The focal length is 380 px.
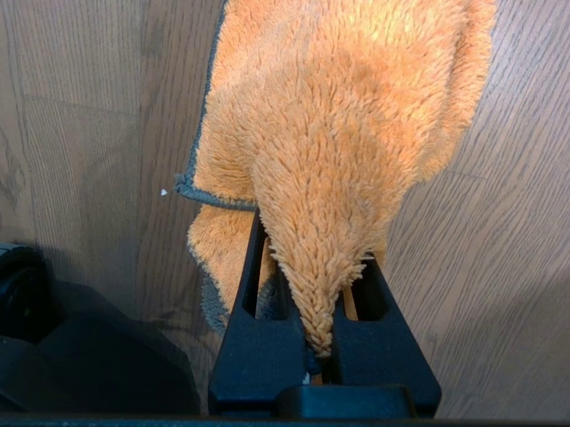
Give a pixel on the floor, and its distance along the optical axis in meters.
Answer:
(542, 178), 0.393 meters

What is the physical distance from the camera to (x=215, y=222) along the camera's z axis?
138mm

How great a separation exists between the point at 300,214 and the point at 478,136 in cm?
35.6

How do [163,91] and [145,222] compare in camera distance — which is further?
[145,222]

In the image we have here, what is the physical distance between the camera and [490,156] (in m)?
0.387

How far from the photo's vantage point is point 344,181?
89mm

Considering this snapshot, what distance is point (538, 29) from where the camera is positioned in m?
0.339

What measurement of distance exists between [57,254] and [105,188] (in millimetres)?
124

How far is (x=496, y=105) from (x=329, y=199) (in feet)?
1.155

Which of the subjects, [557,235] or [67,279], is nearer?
[557,235]

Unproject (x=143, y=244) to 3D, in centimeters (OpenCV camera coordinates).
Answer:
(-17.2, 3.8, 45.7)

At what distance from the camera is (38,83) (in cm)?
38.7

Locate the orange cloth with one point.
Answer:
(342, 118)

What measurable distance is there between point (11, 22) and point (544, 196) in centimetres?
56.8

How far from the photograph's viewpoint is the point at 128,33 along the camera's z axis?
0.360 m

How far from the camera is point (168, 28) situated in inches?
13.99

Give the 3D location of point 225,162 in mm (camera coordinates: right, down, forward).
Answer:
(-19, -16, 123)

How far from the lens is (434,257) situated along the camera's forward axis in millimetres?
436

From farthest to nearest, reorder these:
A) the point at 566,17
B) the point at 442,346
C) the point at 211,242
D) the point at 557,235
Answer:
the point at 442,346, the point at 557,235, the point at 566,17, the point at 211,242
